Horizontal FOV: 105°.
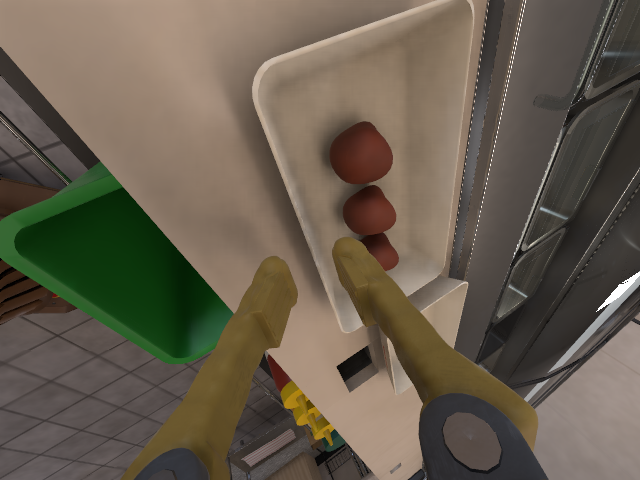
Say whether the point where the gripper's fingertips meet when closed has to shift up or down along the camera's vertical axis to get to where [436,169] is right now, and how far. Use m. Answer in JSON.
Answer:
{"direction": "up", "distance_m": 0.065}

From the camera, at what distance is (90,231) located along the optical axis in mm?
241

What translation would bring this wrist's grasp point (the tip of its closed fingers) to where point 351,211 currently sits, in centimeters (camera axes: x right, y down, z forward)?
(2.4, -3.5, 2.4)

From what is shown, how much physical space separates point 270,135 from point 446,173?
124 mm

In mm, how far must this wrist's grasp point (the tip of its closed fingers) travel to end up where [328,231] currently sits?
55

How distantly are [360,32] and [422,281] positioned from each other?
0.190 metres

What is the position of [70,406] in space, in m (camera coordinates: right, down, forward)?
(-1.245, 0.831, 1.220)

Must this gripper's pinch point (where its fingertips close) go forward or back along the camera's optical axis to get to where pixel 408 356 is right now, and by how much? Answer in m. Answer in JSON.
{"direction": "back", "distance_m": 0.066}

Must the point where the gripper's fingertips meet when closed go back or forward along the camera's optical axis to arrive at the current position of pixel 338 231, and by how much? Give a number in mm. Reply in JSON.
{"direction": "forward", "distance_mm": 54}

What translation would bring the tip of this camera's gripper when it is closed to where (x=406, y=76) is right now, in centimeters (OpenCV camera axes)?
(5.4, -11.3, 0.9)

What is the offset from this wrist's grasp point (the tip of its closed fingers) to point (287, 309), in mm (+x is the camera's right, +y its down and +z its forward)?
(-13, 18, -14)

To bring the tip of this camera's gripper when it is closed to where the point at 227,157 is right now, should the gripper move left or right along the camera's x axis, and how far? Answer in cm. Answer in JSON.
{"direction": "left", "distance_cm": 4.6}

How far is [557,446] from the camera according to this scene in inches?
115.37

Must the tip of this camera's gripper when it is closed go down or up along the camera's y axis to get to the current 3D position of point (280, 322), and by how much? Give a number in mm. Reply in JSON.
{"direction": "down", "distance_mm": 21}

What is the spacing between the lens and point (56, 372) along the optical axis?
1.099 meters

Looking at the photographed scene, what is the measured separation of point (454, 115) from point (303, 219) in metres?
0.105

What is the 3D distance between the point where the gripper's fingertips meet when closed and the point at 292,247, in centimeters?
4.9

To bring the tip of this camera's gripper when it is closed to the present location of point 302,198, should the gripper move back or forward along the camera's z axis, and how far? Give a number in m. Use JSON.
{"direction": "forward", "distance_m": 0.020}

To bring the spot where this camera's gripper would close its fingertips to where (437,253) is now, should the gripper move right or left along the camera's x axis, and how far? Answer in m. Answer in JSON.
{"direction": "right", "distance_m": 0.106}

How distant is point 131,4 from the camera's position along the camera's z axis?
89 millimetres
